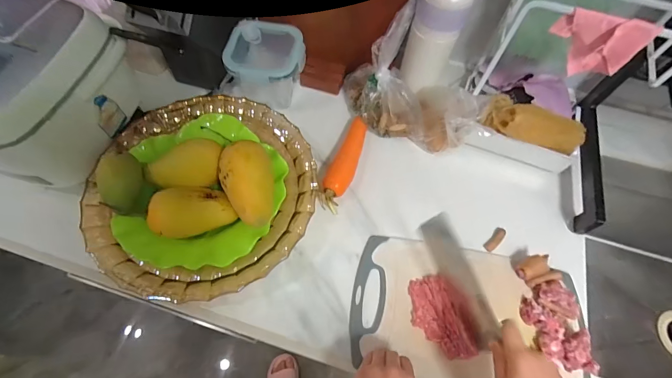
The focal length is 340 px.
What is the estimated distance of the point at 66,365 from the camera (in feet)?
4.254

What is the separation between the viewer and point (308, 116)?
0.679 meters

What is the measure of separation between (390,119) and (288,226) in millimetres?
278

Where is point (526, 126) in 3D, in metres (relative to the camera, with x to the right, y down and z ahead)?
(0.315, -0.104, 0.558)

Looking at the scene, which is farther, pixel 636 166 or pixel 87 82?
pixel 636 166

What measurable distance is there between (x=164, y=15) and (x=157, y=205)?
1.005 ft

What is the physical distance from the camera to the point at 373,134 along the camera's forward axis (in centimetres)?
64.8

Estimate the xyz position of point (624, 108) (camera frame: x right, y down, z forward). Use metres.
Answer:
(0.567, -0.157, 0.661)

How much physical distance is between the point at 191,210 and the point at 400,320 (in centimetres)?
34.6

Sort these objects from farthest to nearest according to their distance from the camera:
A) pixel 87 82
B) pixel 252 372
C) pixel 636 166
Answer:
pixel 252 372
pixel 636 166
pixel 87 82

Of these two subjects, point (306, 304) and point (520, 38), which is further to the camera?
point (520, 38)

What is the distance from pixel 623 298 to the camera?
2.621ft

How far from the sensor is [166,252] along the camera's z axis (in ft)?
1.584

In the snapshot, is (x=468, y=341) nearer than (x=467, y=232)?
Yes

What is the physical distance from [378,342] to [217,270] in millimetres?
261

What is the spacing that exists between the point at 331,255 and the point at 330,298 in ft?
0.223

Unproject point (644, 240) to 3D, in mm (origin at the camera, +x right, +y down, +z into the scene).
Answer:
(734, 123, 801)

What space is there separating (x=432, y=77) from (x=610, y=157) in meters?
0.425

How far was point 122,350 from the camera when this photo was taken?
1.294 meters

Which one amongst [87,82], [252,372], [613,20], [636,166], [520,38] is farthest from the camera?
[252,372]

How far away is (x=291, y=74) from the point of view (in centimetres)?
60.5

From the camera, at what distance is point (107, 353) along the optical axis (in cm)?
127.6

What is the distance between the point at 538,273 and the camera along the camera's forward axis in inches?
20.45
